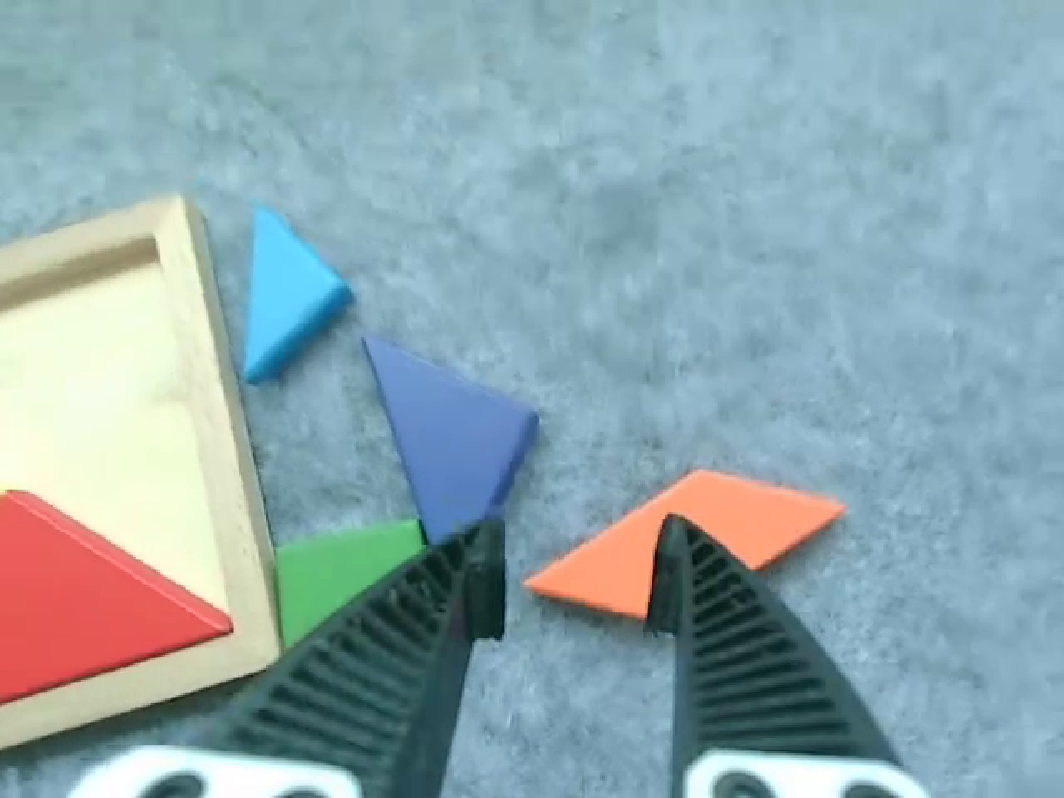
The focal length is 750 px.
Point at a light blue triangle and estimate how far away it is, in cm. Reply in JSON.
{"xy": [296, 295], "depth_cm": 19.5}
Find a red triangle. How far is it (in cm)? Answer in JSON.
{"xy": [87, 610], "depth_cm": 18.0}
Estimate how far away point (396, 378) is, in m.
0.191
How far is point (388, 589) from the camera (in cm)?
10.5
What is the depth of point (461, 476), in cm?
18.5
